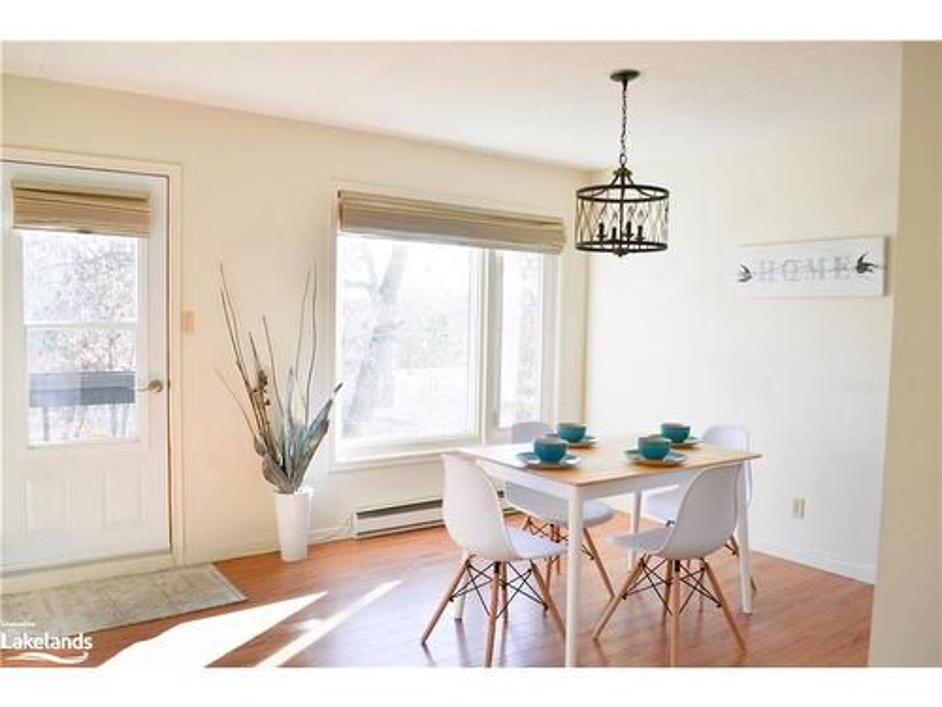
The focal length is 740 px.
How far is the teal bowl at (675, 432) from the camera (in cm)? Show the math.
Edges: (660, 432), (690, 432)
Physical span ≈ 14.0 cm
Apparent span = 690 - 660 = 30 px
Depth = focal length · physical span / apparent span = 740 · 14.0 / 30 = 345.3 cm
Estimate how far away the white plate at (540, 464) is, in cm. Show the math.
Edges: (516, 457), (580, 460)
Physical span ≈ 25.7 cm
Apparent span = √((580 - 516)² + (460 - 457)²) = 64 px
Depth = focal length · physical span / apparent span = 740 · 25.7 / 64 = 297.2 cm
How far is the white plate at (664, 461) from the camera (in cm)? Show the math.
Edges: (626, 457), (686, 457)
Physical span ≈ 25.0 cm
Apparent span = 686 - 626 = 60 px
Depth = focal length · physical span / apparent span = 740 · 25.0 / 60 = 308.3 cm
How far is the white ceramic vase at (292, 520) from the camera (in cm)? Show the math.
Edges: (292, 492), (292, 562)
Physical span ≈ 36.6 cm
Apparent span = 562 - 492 = 70 px
Depth = focal length · physical span / apparent span = 740 · 36.6 / 70 = 386.9 cm
